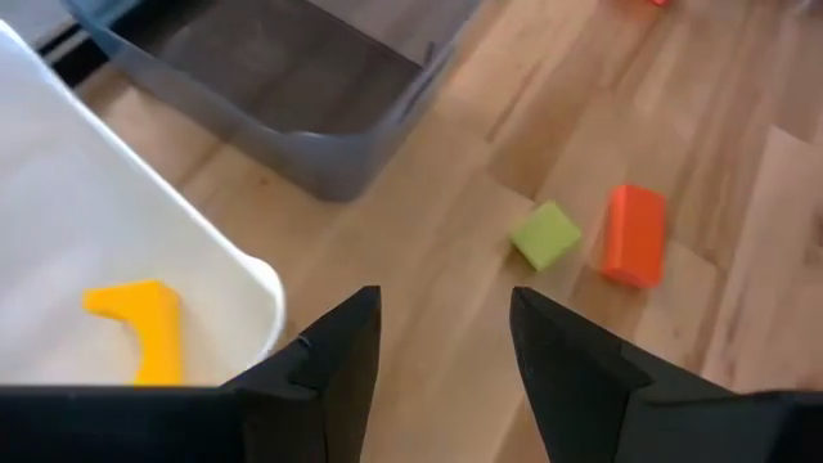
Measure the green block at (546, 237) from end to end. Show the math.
True span ~ 2.8 cm
Endpoints: (529, 217), (561, 254)
Span in the image = sqrt((561 - 529)**2 + (254 - 217)**2) = 49 px
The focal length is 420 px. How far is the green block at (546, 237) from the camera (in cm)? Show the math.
Depth = focal length * true span / span in the image = 420 * 2.8 / 49 = 24.0 cm
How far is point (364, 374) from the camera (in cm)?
8.5
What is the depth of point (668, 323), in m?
0.251
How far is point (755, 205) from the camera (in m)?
0.293
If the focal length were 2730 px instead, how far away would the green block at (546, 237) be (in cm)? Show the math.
Depth = focal length * true span / span in the image = 2730 * 2.8 / 49 = 156.0 cm
